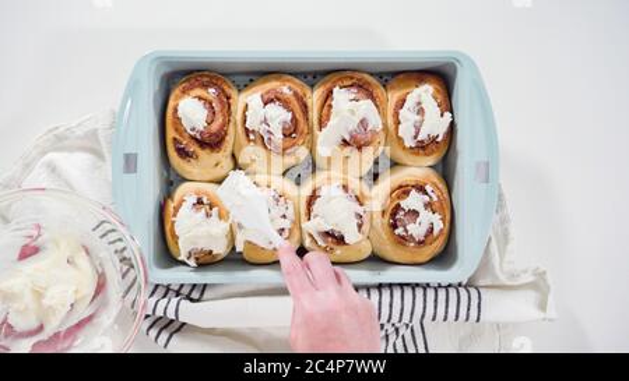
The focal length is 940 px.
(1) Length of the straight line joining the blue baking pan at [243, 67] and the frosted cinnamon roll at [201, 127]? Roughly is fine. Answer in a sentence.
Solution: The Euclidean distance from the blue baking pan at [243, 67] to the frosted cinnamon roll at [201, 127] measures 3 inches.
(2) Camera distance of the blue baking pan at [243, 67]? Roughly is fine. Answer in a sentence.
Solution: The depth of the blue baking pan at [243, 67] is 37 inches.
(3) Tell me how long the frosted cinnamon roll at [201, 127] is, end to end. Roughly is fine. Answer in a sentence.
Solution: The true length of the frosted cinnamon roll at [201, 127], not its pixel size, is 4 inches.
